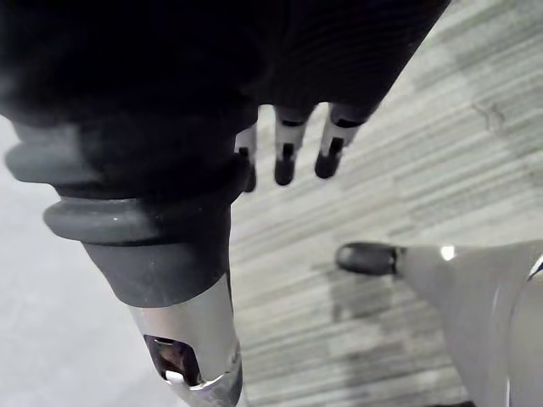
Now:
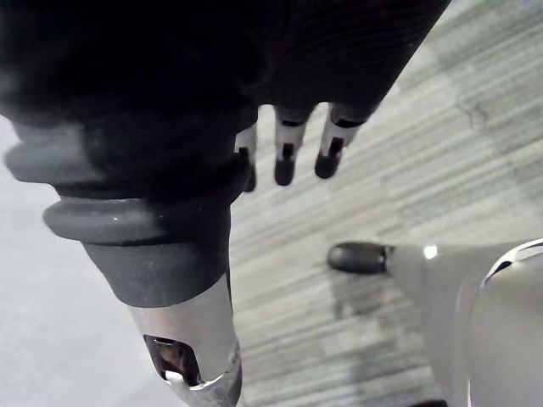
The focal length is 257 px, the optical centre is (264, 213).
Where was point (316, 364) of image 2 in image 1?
[320, 364]
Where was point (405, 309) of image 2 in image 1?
[414, 312]
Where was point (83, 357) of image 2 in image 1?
[87, 351]
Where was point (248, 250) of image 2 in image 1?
[252, 248]
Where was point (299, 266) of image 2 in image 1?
[306, 265]
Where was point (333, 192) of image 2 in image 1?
[344, 190]
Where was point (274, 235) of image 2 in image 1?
[281, 233]
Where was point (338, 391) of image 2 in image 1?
[343, 392]
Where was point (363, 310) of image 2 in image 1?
[371, 312]
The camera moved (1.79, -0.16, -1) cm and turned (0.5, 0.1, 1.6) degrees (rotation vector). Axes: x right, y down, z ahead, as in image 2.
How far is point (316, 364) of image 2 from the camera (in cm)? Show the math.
Match in image 1: (320, 364)
Lens distortion: small
Corrected for the turn = (320, 364) rotated by (-0.5, -0.1, -1.6) degrees = (324, 365)
Disparity in x = 324 − 316 = 8 px, too small to triangulate
Estimated depth ≈ 57.5 cm
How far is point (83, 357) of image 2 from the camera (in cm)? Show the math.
Match in image 1: (87, 351)
Lens distortion: small
Corrected for the turn = (87, 351) rotated by (-0.5, -0.1, -1.6) degrees = (89, 359)
Disparity in x = 89 − 83 = 6 px, too small to triangulate
Estimated depth ≈ 41.6 cm
